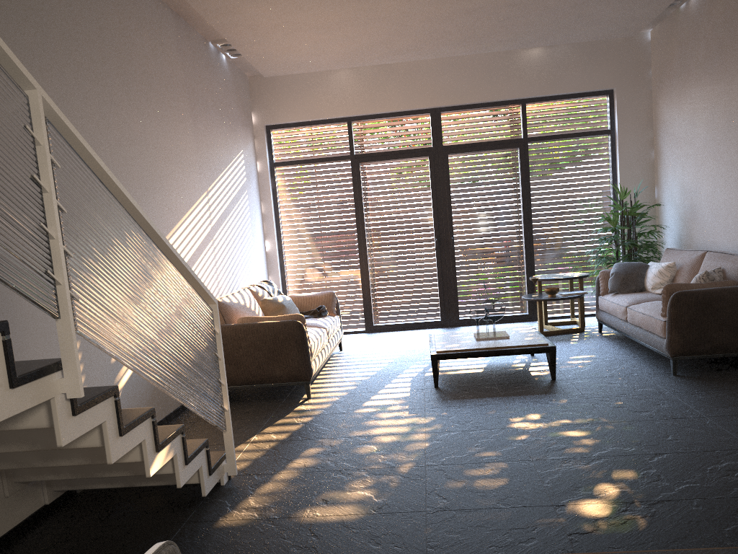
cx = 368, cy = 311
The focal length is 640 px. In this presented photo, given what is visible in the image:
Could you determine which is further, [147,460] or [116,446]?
[147,460]

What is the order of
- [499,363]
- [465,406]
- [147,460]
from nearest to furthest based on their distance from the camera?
1. [147,460]
2. [465,406]
3. [499,363]

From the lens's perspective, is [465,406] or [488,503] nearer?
[488,503]

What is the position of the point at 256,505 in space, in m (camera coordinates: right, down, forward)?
(-0.58, 1.01, 3.33)

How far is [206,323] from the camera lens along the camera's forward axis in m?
3.40

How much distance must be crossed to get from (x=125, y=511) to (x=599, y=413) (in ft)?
10.0

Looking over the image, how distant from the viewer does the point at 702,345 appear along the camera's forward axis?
201 inches

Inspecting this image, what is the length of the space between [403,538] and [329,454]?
4.15 ft

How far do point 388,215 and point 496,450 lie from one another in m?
5.33

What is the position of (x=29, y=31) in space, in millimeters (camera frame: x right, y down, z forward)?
(-1926, -1593, 3624)

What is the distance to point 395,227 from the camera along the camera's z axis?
28.5 feet

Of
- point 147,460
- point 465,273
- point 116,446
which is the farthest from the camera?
point 465,273

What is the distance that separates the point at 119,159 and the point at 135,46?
1.06m

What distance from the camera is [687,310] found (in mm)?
5063

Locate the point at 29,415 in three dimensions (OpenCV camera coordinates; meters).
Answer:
(-1.15, 0.35, 2.16)

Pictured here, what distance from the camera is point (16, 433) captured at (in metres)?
2.49

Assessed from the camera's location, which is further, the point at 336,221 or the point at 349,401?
the point at 336,221

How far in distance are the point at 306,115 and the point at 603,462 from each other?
636 centimetres

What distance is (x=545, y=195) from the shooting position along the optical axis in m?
8.47

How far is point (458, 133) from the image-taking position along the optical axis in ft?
27.8

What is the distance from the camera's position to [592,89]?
8.09 m

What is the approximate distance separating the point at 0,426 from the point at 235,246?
5.24m

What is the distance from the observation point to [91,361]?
4.01 meters
